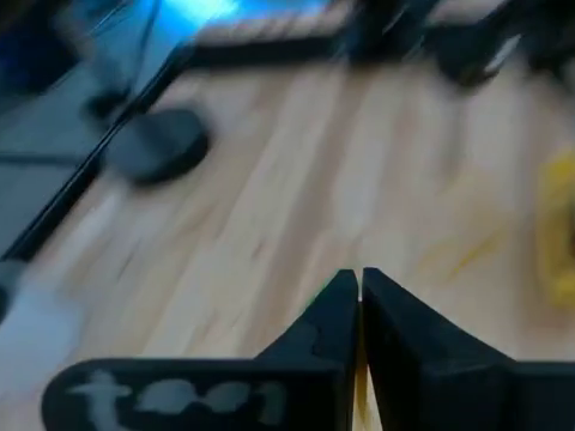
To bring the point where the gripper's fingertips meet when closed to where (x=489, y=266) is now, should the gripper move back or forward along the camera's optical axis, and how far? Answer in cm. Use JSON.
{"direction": "forward", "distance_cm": 20.1}

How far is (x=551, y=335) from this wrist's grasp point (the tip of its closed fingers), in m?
0.240

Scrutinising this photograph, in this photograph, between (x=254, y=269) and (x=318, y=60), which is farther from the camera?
(x=318, y=60)

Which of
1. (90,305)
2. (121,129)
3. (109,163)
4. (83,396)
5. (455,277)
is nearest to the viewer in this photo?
(83,396)

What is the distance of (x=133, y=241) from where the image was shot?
47.1 cm

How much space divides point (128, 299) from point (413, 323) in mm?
400

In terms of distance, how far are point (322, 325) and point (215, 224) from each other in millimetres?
383

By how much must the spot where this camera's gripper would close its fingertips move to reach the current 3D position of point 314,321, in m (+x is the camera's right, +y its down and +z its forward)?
(-0.016, 0.000, -0.035)

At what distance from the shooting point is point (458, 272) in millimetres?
315

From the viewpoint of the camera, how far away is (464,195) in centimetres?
35.9

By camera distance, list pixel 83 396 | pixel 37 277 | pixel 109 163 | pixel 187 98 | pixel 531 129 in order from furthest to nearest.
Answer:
pixel 187 98 → pixel 109 163 → pixel 37 277 → pixel 531 129 → pixel 83 396

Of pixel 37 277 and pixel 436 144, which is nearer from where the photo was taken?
pixel 436 144

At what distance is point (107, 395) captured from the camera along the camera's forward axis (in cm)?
3.7

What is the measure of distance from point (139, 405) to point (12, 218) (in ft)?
2.138

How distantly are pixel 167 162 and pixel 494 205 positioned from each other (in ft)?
1.254

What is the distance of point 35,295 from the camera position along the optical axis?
37.8cm

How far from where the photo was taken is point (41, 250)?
1.689 ft

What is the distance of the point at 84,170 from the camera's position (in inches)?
22.53

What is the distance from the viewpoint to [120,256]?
0.462m

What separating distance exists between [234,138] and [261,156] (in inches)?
2.53

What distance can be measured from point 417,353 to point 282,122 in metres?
0.483

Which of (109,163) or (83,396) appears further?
(109,163)

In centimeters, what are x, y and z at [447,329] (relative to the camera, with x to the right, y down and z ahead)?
(2.9, 2.1, 6.7)

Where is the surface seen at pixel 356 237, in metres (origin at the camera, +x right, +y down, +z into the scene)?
(0.067, 0.021, 0.372)

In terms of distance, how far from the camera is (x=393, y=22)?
50.9 centimetres

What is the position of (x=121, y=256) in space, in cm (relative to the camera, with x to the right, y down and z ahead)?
(-18.7, 4.7, 46.2)

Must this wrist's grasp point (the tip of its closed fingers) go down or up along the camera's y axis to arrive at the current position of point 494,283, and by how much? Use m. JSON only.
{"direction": "down", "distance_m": 0.035}
